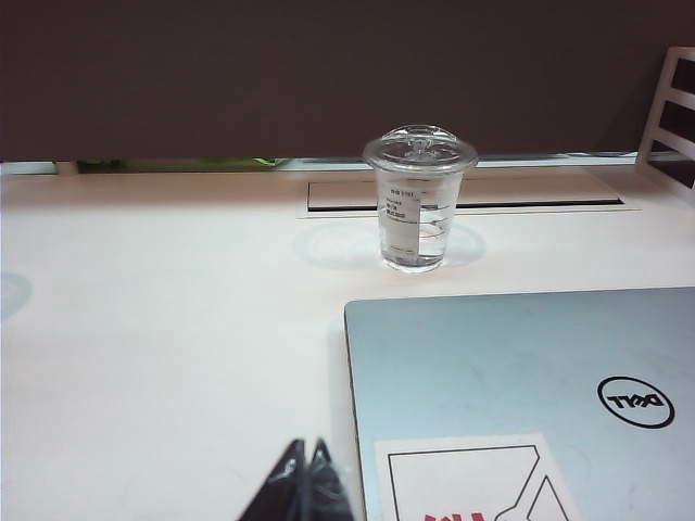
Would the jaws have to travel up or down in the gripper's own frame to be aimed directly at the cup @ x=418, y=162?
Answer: down
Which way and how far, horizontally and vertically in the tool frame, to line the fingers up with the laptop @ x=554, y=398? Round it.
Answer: right: 12 centimeters / down: 13 centimeters
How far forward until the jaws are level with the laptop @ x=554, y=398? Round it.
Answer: 15 centimeters
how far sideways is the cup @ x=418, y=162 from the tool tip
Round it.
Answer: right: 6 centimeters
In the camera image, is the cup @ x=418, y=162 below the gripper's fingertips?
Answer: no
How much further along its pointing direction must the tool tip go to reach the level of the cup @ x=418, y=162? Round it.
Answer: 32 centimeters
